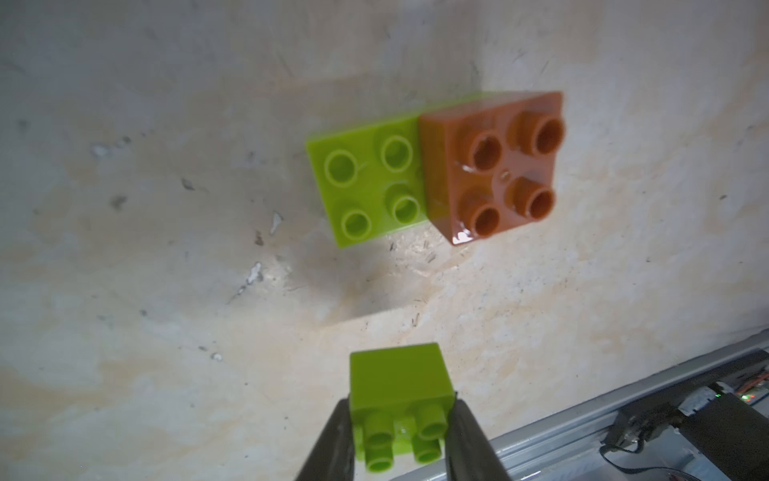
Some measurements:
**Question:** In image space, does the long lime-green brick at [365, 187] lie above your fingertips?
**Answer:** yes

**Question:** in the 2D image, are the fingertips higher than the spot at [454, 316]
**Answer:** no

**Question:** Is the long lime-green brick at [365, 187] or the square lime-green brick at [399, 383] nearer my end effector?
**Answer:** the square lime-green brick

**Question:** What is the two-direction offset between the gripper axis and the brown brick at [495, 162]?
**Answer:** 2.5cm right / 7.7cm up

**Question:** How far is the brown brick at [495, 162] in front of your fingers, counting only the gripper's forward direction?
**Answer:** 0.6cm

